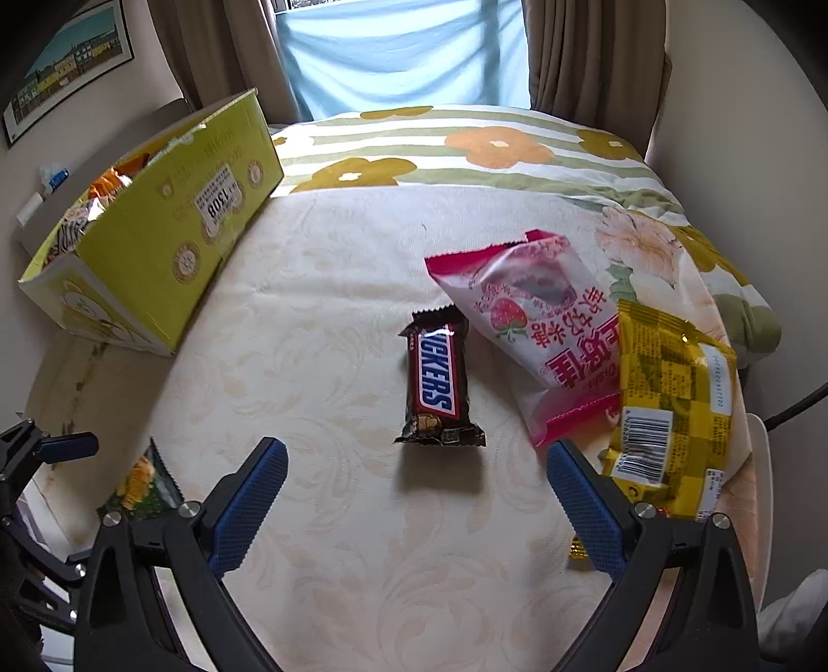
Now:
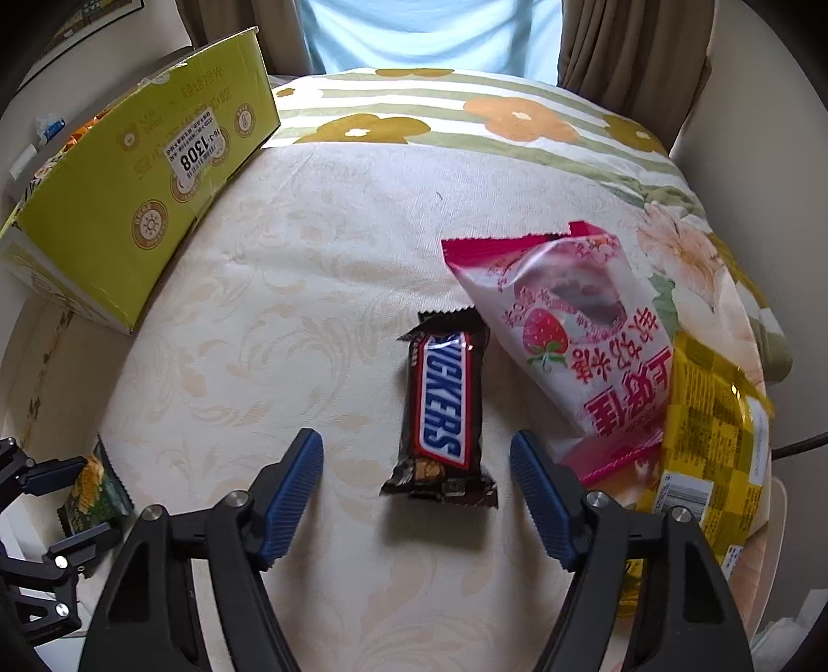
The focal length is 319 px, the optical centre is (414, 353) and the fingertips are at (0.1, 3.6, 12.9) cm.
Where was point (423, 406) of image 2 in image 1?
[420, 376]
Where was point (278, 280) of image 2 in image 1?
[300, 303]
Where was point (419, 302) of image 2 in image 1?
[414, 308]
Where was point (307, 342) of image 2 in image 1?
[328, 347]
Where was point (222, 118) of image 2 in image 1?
[237, 173]
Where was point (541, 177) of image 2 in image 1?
[508, 200]
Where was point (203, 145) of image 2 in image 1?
[224, 196]
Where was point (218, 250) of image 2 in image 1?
[245, 284]
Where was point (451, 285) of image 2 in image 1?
[437, 293]
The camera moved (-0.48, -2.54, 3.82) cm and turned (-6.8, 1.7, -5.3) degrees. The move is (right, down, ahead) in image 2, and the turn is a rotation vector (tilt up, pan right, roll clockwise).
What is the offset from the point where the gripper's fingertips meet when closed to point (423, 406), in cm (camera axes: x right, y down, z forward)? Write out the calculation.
In image 1: (420, 376)
Lens distortion: small
With the camera's turn undone = (420, 376) rotated by (6.8, -1.7, 5.3) degrees = (410, 338)
Disparity in y = 338 - 406 = -68 px
Pixels from centre = 338 - 353 = -15 px
Depth = (focal length * move down - pixels from centre * move ahead) / disparity = (319 * (-2.54) - (-15) * 3.82) / (-68) = (-810.26 - (-57.3)) / (-68) = -752.96 / (-68) = 11.1 cm
Right of the camera = (x - centre x) * depth / focal length = (423 - 414) * 11.1 / 319 = 0.3 cm
Down from the camera = (y - centre y) * depth / focal length = (406 - 353) * 11.1 / 319 = 1.8 cm
Offset = (right, down, depth) - fingertips = (0.3, 1.8, 11.1) - (0.1, 3.6, 12.9) = (0.2, -1.8, -1.8) cm
If I closed now, would that point be between the fingertips? no
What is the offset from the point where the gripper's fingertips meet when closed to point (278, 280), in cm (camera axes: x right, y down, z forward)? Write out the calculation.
In image 1: (300, 303)
Lens distortion: too large to triangulate
Depth ~ 15.8 cm
Right of the camera ~ -7.4 cm
Down from the camera ~ -3.9 cm
Offset = (right, down, depth) - fingertips = (-7.4, -3.9, 15.8) - (0.1, 3.6, 12.9) = (-7.5, -7.5, 2.9) cm
If I closed now, would that point be between the fingertips? no
